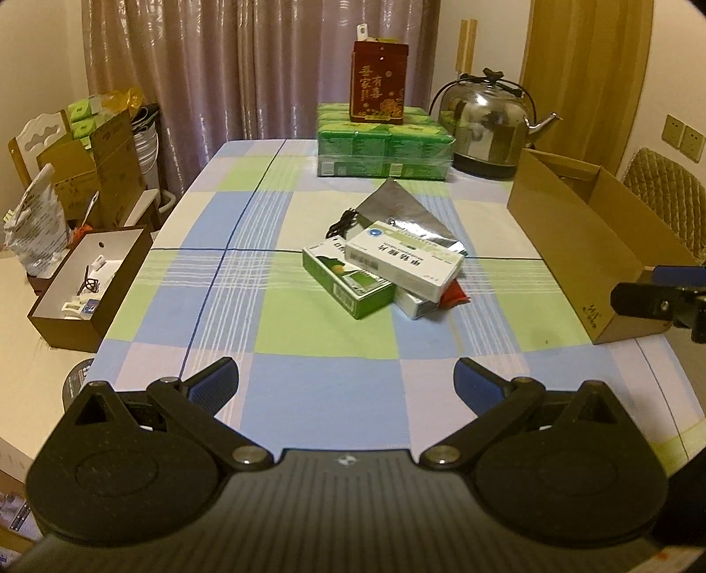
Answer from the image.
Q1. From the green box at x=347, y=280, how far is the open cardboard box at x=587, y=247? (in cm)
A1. It comes to 31.5 centimetres.

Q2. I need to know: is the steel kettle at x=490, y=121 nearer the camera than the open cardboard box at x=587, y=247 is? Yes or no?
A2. No.

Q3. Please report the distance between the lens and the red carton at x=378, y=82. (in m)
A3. 0.531 metres, roughly.

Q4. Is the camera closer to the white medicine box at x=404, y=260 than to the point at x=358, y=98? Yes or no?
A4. Yes.

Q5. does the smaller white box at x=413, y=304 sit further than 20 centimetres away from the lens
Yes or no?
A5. Yes.

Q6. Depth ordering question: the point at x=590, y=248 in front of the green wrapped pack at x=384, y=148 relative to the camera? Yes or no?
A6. Yes.

